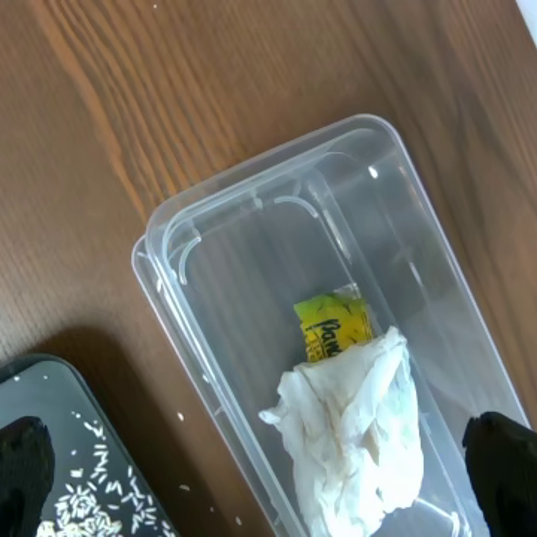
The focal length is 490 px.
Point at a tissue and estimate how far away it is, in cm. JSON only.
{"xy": [343, 416], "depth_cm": 29.7}
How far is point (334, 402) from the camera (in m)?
0.297
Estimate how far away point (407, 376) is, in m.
0.319
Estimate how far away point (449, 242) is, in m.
0.370
